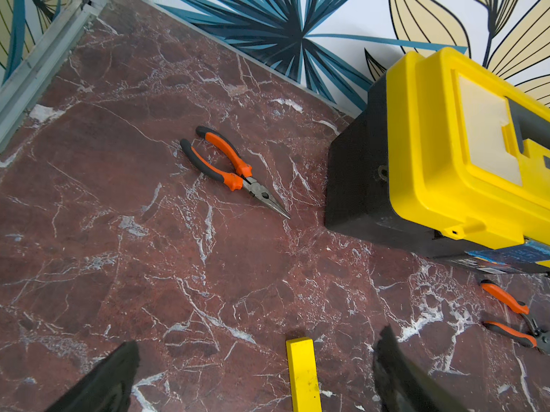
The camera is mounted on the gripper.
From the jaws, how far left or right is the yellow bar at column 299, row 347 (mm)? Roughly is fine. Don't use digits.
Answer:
Fifty-two millimetres right
